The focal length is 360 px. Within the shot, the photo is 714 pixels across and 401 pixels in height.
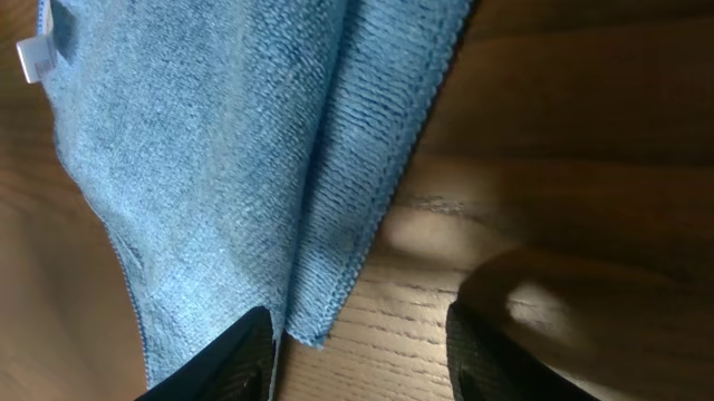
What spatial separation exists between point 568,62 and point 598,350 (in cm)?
6.1

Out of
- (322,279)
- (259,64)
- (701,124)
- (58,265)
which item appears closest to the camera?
(701,124)

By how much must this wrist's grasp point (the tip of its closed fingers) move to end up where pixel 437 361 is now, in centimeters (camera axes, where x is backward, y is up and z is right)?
(-0.6, -1.1, 2.4)

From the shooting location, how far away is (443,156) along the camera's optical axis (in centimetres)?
8.6

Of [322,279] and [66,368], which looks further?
[66,368]

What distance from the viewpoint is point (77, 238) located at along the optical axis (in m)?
0.223

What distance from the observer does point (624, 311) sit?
0.073m

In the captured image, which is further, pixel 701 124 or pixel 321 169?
pixel 321 169

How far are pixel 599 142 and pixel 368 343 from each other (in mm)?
83

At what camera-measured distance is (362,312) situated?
11.1 centimetres

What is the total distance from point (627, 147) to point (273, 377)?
13.8cm

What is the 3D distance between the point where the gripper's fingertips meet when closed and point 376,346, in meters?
0.022

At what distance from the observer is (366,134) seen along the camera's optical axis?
9.2 cm

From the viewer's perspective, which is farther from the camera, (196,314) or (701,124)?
(196,314)

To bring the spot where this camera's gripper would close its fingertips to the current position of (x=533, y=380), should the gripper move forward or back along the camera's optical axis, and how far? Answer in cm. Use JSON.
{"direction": "back", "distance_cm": 3.8}

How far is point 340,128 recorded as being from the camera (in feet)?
0.309

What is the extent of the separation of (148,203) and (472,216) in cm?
12.4

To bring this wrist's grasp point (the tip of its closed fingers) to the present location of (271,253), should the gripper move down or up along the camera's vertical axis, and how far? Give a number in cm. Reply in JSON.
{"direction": "up", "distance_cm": 1.9}

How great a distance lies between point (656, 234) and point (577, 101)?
2.9 cm

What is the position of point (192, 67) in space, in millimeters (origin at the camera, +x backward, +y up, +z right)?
(-113, 41, -51)

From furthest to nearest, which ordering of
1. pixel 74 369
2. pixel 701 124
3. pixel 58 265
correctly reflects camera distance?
pixel 74 369 → pixel 58 265 → pixel 701 124

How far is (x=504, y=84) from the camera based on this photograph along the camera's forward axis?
0.075m

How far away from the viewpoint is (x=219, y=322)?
0.462 feet

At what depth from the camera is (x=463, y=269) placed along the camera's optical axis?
3.54 inches

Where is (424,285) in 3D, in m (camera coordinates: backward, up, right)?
(-0.097, -0.023, 0.019)

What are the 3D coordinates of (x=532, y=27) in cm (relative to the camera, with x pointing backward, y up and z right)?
(-7.0, 3.3, 3.5)

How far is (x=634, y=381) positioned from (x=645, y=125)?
0.053 m
